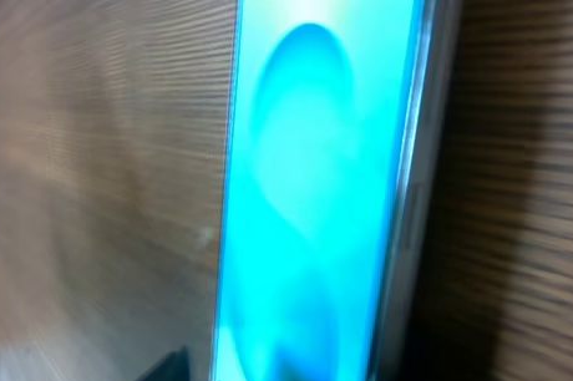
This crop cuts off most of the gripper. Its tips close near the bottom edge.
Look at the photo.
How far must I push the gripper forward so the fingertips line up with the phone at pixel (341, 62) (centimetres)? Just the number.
1.9
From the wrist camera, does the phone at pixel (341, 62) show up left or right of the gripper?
right
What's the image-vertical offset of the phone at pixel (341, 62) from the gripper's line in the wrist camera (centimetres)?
6.7 up
